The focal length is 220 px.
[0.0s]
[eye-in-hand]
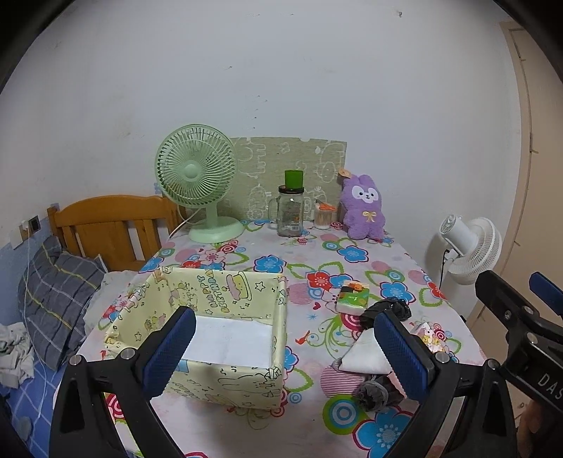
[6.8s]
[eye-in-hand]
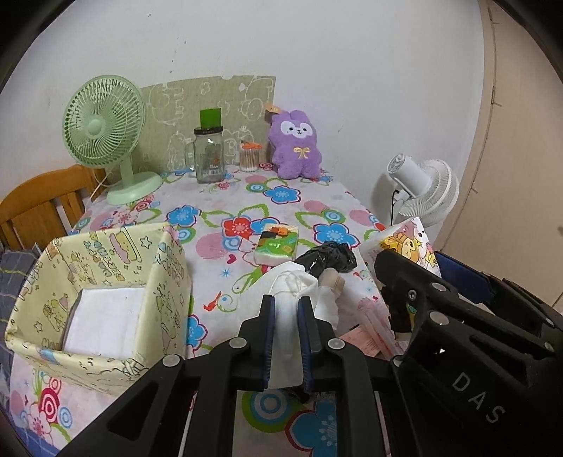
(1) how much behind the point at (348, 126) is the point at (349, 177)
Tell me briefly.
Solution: Just about 12.6 cm.
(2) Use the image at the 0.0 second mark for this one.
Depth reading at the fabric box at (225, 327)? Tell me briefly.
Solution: It's roughly 30.3 cm from the lens.
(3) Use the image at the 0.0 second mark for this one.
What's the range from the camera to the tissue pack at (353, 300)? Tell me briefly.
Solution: I'd estimate 34.2 cm.
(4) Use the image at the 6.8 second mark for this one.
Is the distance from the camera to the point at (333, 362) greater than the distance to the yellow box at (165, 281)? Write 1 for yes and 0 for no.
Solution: 0
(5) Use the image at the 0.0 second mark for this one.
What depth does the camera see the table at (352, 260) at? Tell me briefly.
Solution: Approximately 50.1 cm.
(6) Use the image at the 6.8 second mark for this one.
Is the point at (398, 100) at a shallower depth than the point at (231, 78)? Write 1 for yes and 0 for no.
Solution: 0
